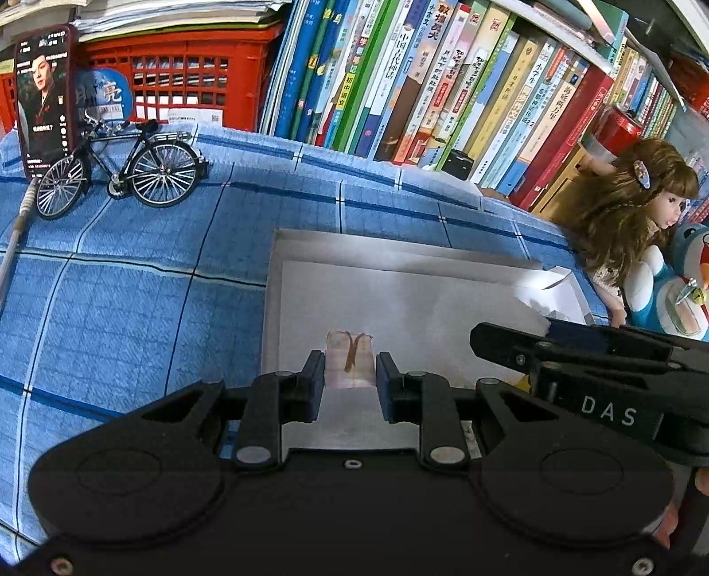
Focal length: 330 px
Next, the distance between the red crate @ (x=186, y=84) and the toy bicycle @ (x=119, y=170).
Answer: Roughly 0.10 m.
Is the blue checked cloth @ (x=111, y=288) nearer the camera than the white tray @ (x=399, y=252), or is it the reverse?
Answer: The blue checked cloth.
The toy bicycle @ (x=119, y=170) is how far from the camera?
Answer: Roughly 0.23 m.
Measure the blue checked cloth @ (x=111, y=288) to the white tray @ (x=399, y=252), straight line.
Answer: Roughly 0.21 m.
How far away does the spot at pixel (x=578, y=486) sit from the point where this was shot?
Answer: Roughly 0.04 m.
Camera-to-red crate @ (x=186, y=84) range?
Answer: Roughly 0.24 m.
